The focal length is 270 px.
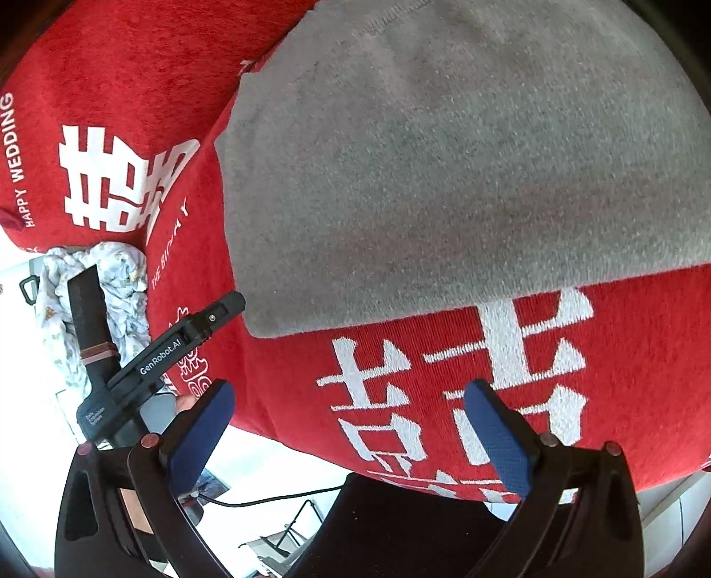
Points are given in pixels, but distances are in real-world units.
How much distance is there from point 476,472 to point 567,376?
0.098 m

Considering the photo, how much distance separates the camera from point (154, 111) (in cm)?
20.5

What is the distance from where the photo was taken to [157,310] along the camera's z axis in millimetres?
476

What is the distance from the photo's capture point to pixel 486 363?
126mm

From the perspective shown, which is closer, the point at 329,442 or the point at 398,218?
the point at 398,218

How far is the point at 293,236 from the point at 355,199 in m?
0.054

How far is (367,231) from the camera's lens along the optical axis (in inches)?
5.39

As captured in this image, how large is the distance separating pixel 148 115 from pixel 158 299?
365 millimetres

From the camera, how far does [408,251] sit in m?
0.123

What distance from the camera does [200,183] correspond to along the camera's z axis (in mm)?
305

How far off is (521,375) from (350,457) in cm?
17.5

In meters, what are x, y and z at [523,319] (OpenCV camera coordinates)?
(0.085, 0.009, 0.108)

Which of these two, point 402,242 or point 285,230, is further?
point 285,230

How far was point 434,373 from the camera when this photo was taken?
14.7 cm

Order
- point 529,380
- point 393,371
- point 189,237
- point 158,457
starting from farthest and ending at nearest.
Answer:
point 189,237, point 393,371, point 529,380, point 158,457

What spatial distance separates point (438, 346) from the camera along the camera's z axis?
141 mm

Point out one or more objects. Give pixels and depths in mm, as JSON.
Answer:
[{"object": "crumpled floral cloth", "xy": [111, 285], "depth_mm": 476}]

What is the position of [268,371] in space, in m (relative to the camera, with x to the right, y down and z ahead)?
(-0.079, 0.076, 0.267)
